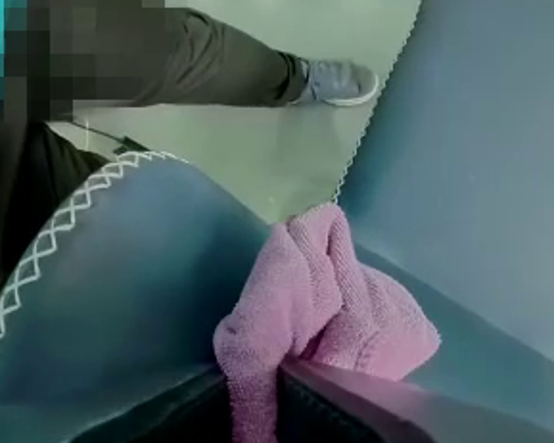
pixel (472, 213) z distance from camera (centimeters): 24.7
the pink cloth at (301, 319) z distance from camera (centimeters): 10.4
pixel (263, 376) z distance from camera (centimeters): 9.0
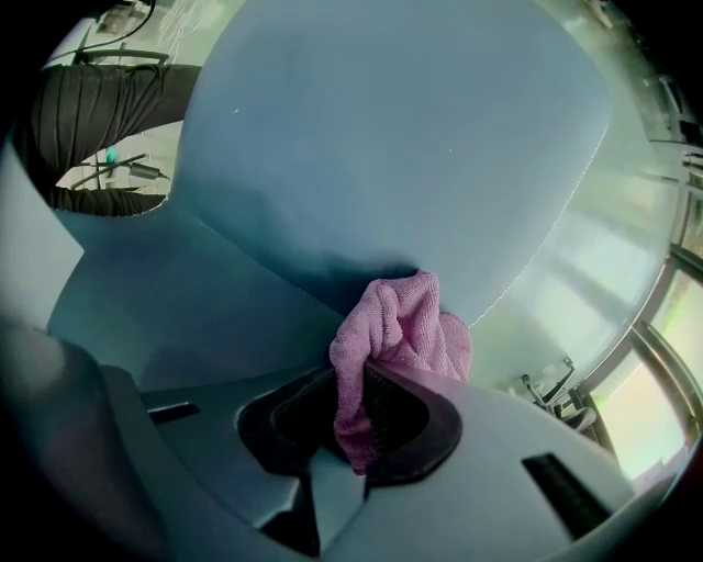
pixel (477, 373) z distance from camera (centimeters): 74.7
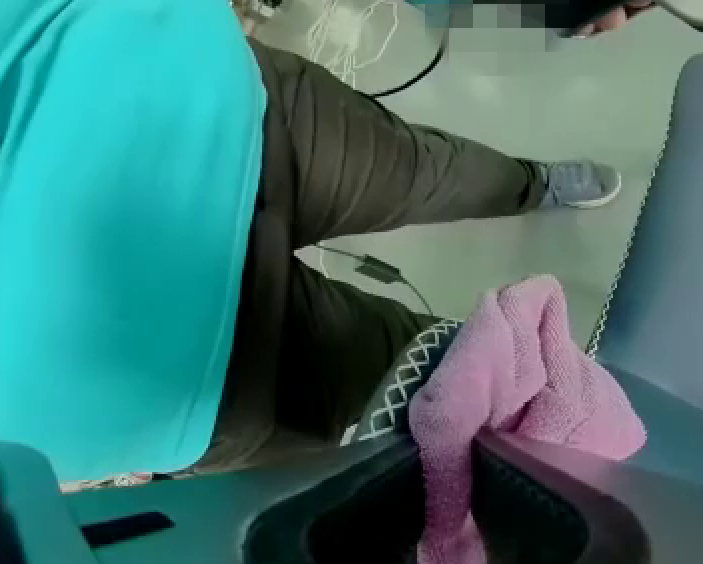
pixel (424, 171) z distance from camera (centimeters): 39.3
